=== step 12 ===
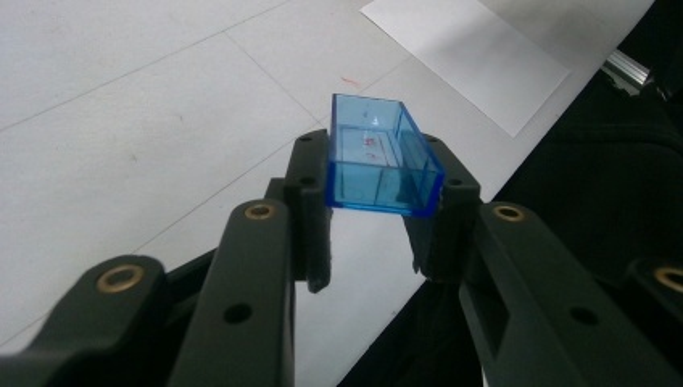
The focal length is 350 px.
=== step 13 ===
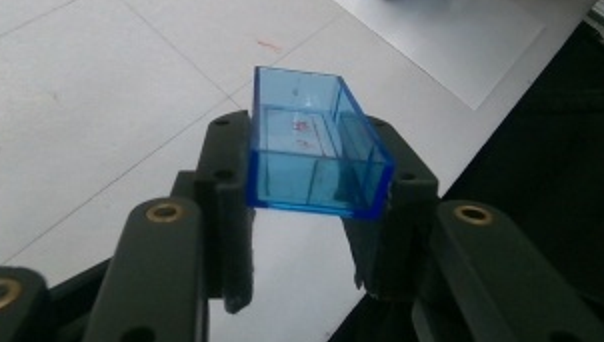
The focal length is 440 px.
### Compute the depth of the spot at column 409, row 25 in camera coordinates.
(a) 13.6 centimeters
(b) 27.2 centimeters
(b)

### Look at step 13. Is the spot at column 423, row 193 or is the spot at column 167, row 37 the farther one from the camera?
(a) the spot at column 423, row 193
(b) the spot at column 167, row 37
(b)

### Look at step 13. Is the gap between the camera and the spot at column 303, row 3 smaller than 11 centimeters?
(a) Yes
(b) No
(b)

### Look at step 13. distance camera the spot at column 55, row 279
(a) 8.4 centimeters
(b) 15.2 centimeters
(b)

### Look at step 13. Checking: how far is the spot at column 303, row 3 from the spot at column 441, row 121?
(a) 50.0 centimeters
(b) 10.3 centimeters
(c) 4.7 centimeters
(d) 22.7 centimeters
(b)

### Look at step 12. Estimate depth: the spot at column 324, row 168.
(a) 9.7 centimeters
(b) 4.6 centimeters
(a)

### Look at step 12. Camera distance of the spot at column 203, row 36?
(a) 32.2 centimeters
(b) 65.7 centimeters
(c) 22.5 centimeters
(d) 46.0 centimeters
(c)

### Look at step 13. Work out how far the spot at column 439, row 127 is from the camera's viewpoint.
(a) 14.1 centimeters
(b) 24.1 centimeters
(b)

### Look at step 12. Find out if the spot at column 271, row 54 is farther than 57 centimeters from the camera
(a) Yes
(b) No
(b)

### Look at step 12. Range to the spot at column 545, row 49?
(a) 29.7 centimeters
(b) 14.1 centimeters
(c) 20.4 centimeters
(a)

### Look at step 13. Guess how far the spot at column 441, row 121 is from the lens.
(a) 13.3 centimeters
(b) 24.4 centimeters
(b)

